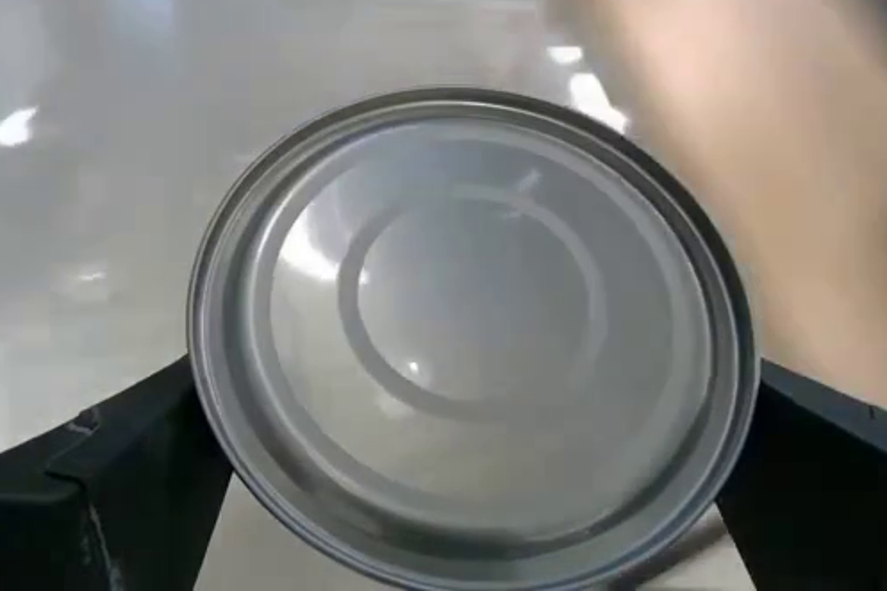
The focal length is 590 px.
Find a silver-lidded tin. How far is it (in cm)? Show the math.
Location: (464, 322)
Edges: (190, 339), (748, 339)
Size in pixels = 748 − 190 = 558 px
Physical size ≈ 7.9 cm
Depth = focal length × physical size ÷ size in pixels = 590 × 7.9 ÷ 558 = 8.4 cm
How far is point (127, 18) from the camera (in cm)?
32.5
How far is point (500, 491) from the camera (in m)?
0.076
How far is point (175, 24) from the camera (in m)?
0.336
